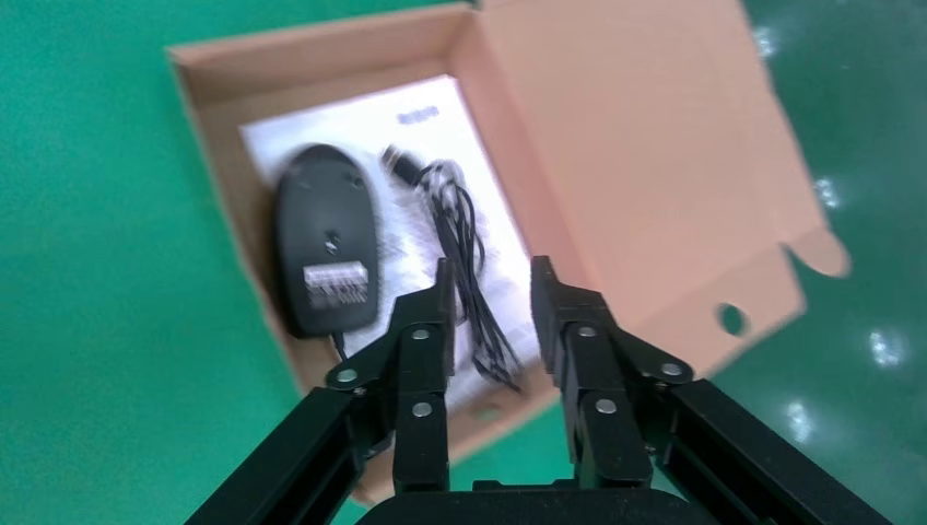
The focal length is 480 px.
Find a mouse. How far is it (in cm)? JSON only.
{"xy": [323, 202], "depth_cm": 27.7}
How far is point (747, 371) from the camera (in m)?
0.443
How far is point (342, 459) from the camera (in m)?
0.087
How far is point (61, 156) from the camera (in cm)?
25.0
